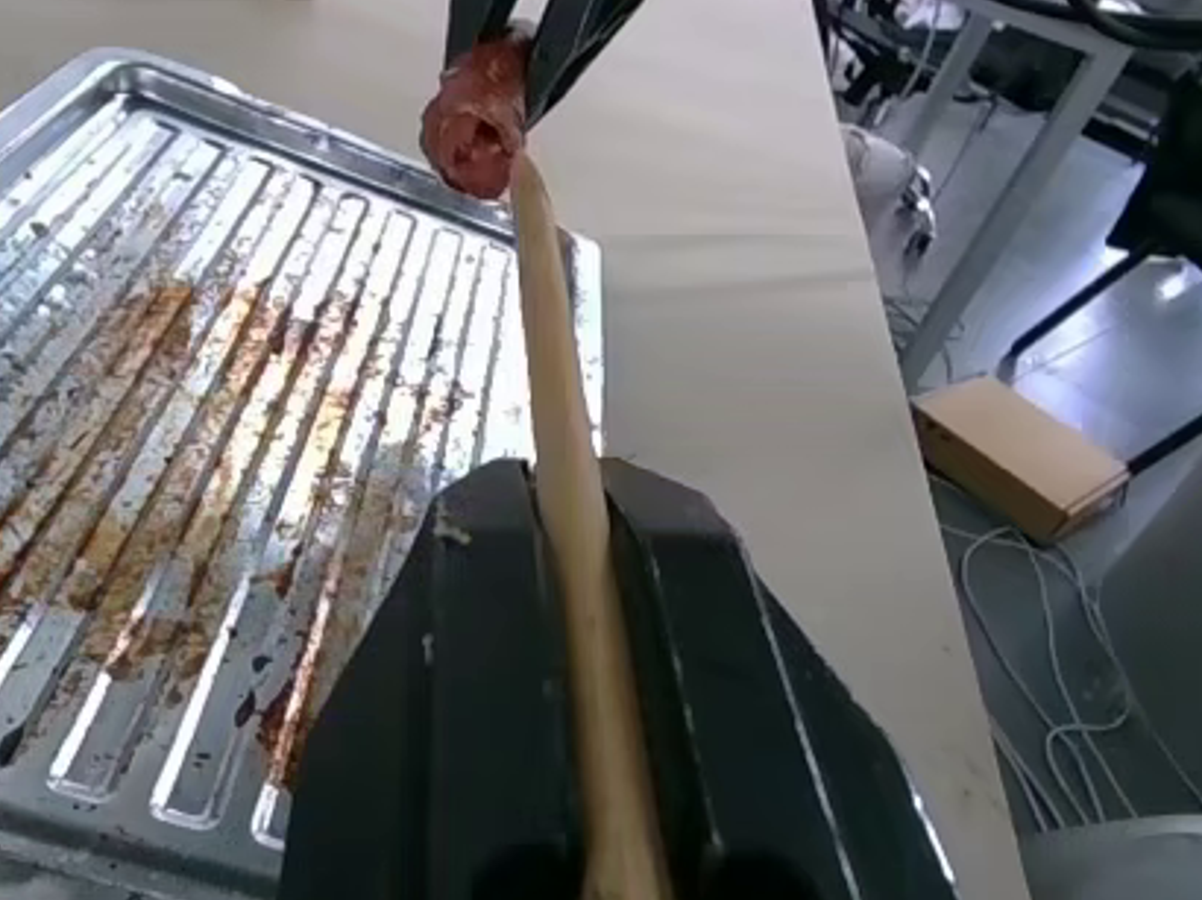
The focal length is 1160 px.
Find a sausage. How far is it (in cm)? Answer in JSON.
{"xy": [476, 115], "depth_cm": 18.4}
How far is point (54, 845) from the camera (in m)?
0.132
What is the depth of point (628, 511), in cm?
8.2
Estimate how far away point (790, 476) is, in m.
0.263
